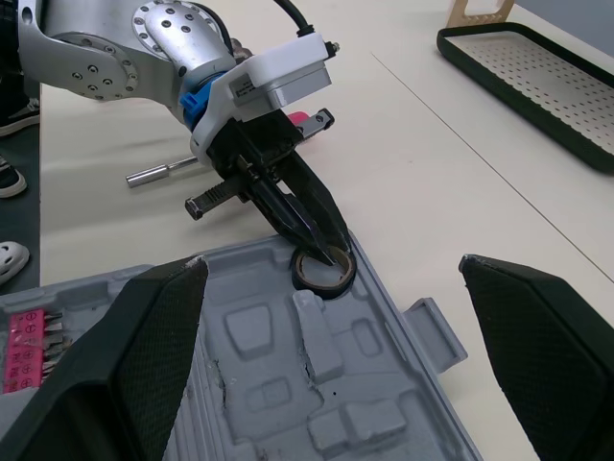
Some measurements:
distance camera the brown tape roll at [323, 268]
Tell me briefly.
Around 25.5 cm.
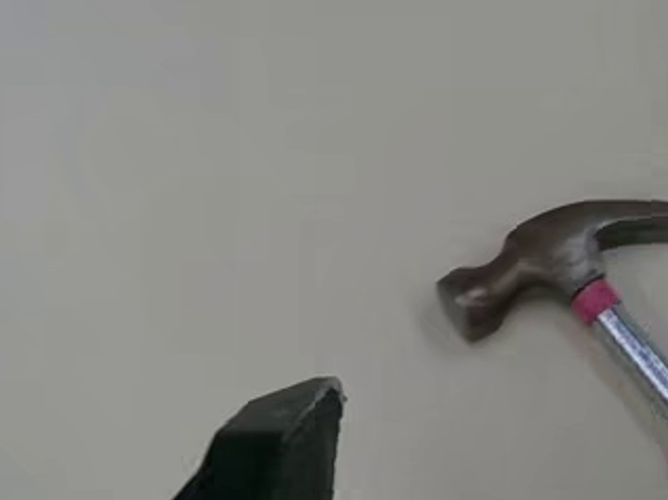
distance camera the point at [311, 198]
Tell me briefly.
Around 26.3 cm.
